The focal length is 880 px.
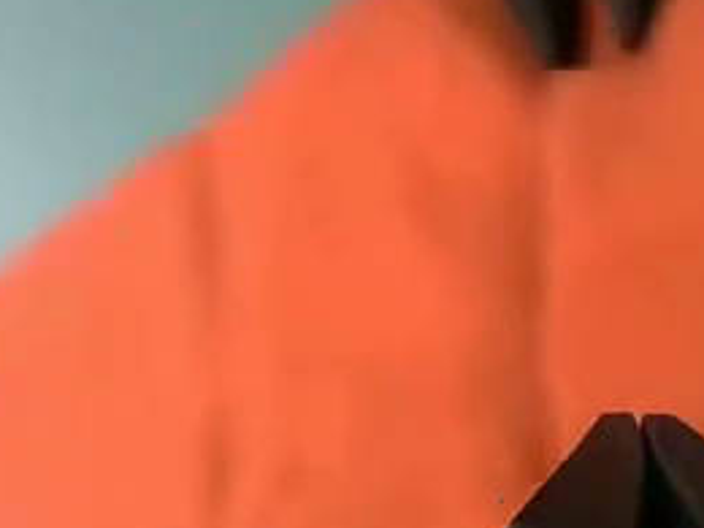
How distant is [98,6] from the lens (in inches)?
14.29

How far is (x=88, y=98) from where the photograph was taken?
34.2cm

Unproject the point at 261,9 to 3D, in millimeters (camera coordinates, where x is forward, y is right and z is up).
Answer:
(294, -27, 80)

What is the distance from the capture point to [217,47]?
11.88 inches

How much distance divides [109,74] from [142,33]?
19 millimetres

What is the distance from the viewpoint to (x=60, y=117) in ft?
1.142

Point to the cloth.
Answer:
(361, 299)

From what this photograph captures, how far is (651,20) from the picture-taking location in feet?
0.618

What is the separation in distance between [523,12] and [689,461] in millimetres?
141

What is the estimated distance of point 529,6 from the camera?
0.652ft

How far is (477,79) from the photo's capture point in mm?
210

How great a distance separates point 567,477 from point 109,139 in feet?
0.875

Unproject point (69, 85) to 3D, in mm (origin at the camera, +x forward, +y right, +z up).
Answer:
(355, -100, 65)

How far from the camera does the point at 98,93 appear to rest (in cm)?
33.9
